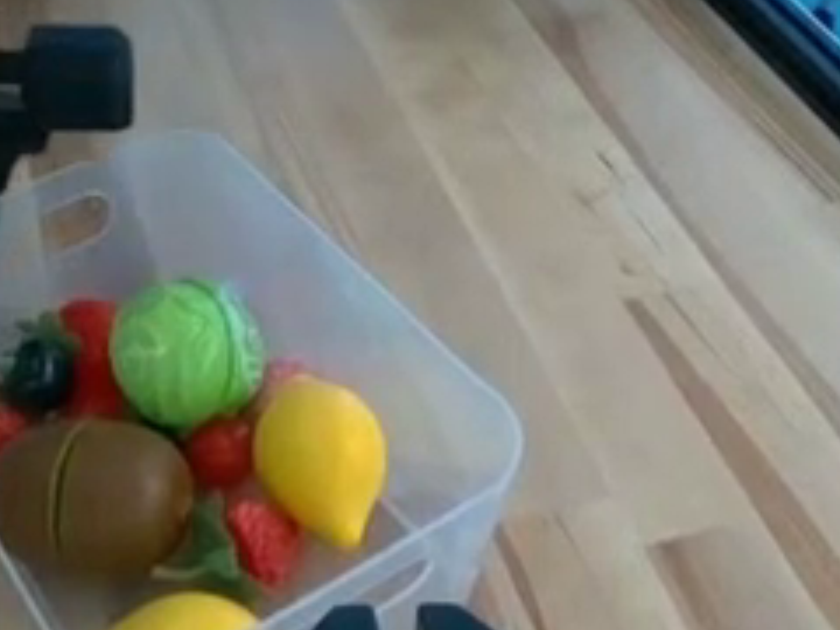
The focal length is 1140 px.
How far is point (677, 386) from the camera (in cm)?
43.1
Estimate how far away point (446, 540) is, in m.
0.298
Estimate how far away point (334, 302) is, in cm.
38.1
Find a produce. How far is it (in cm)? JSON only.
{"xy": [320, 439], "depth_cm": 32.9}
